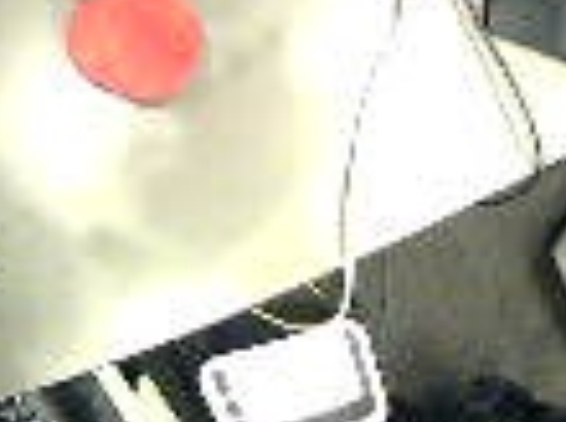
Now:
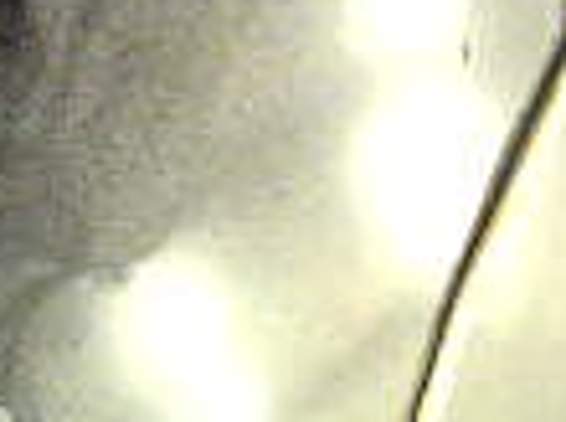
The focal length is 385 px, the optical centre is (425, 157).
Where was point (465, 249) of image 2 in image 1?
[363, 92]
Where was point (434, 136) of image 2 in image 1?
[350, 57]
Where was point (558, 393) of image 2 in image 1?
[416, 164]
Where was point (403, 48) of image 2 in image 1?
[339, 34]
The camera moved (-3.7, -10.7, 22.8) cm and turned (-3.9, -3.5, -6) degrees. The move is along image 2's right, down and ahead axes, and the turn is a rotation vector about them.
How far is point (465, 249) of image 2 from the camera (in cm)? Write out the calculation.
In image 1: (363, 92)
Lens distortion: small
Without the rotation = (363, 92) rotated by (3.9, 3.5, 6) degrees = (395, 60)
Parallax in y = 60 − 249 = -189 px
Pixels from centre = 60 − 157 = -97 px
Depth = (focal length × move down − pixels from centre × move ahead) / parallax = (385 × (-10.7) − (-97) × 22.8) / (-189) = (-4119.5 − (-2211.6)) / (-189) = -1907.9 / (-189) = 10.1 cm
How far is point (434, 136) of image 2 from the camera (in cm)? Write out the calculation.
In image 1: (350, 57)
Lens distortion: small
Without the rotation = (350, 57) rotated by (3.9, 3.5, 6) degrees = (385, 23)
Parallax in y = 23 − 136 = -113 px
Pixels from centre = 23 − 157 = -134 px
Depth = (focal length × move down − pixels from centre × move ahead) / parallax = (385 × (-10.7) − (-134) × 22.8) / (-113) = (-4119.5 − (-3055.2)) / (-113) = -1064.3 / (-113) = 9.4 cm
